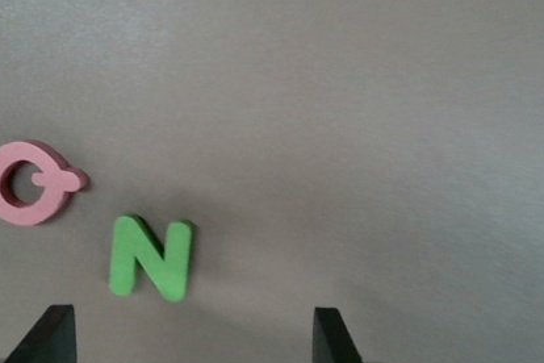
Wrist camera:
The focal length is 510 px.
Lining the jaws up with the pink letter seen at 58,179 requires a translation of 54 mm left and 49 mm up.
The lateral shift required before the jaws line up with the small green foam letter seen at 134,243 is 25 mm left.
Ignoring sideways offset, the small green foam letter seen at 134,243 is ahead of the fingertips along the gripper's axis by 35 mm.
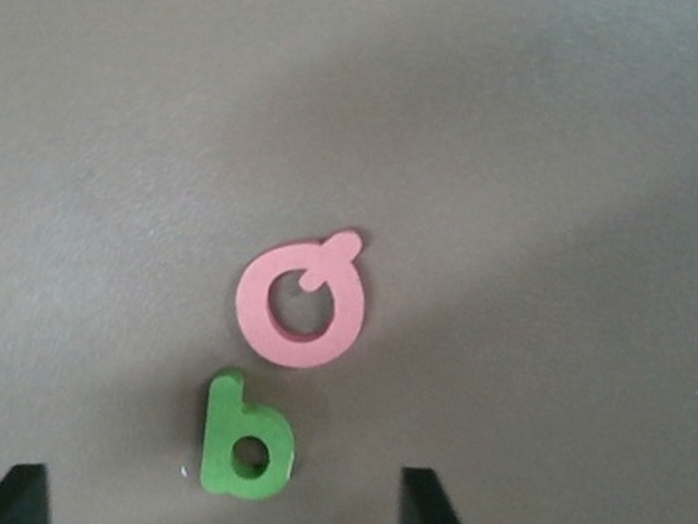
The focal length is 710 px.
Lining the jaws up with the small green foam letter seen at 234,421 requires a translation of 2 mm right and 15 mm up.
Ignoring sideways offset, the small green foam letter seen at 234,421 is ahead of the fingertips along the gripper's axis by 22 mm.
